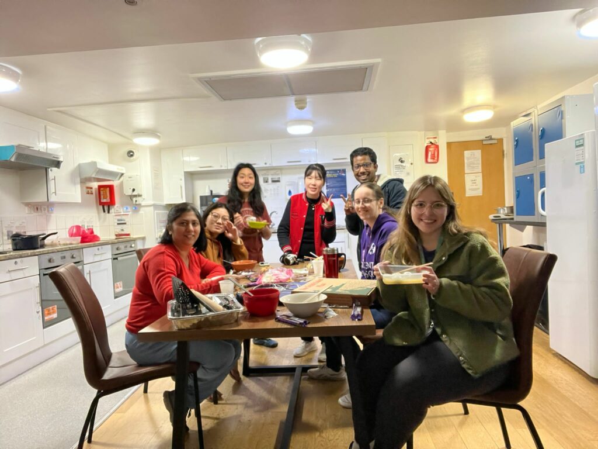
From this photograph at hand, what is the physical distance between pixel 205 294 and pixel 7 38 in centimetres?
154

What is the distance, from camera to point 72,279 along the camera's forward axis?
144 centimetres

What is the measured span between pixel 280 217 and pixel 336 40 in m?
3.57

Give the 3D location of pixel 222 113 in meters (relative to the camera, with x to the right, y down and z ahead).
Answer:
(-0.80, -1.17, 3.69)

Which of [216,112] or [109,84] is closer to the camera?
[109,84]

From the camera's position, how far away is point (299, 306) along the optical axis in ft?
3.60

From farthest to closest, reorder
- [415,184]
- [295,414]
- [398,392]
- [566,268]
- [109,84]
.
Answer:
[109,84]
[566,268]
[295,414]
[415,184]
[398,392]

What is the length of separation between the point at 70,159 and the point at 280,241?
2.90 m

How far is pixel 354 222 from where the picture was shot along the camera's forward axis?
2.39 m

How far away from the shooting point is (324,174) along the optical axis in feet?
8.63

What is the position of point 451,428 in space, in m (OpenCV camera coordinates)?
(0.75, 1.00, 1.73)

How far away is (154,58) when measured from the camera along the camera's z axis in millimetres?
2383

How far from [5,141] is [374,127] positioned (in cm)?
394

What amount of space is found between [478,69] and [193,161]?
12.8ft

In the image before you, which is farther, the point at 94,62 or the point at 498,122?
the point at 498,122

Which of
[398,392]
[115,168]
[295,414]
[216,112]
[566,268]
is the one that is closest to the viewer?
[398,392]

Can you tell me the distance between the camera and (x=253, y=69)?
263 cm

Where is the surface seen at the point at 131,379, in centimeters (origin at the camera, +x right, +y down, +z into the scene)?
(-68, 62, 141)

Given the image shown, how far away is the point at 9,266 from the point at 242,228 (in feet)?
5.96

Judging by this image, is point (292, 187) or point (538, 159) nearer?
point (538, 159)

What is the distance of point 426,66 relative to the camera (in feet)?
8.88

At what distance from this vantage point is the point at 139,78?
2707 mm

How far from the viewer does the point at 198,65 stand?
252cm
